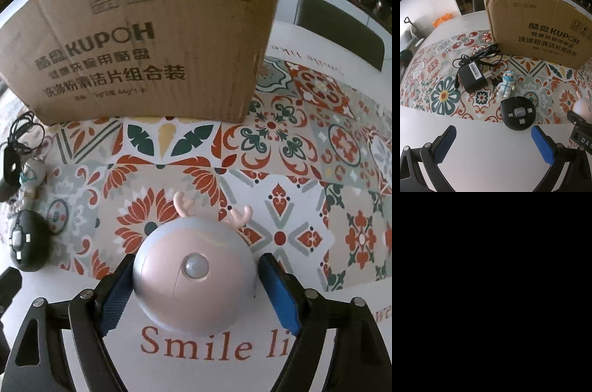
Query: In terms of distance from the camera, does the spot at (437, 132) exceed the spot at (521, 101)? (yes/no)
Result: Yes
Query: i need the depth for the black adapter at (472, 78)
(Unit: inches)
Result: About 6.1 in
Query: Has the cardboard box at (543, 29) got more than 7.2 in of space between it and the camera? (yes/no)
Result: No
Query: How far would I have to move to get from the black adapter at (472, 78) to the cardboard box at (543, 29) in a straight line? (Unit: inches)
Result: About 6.0 in
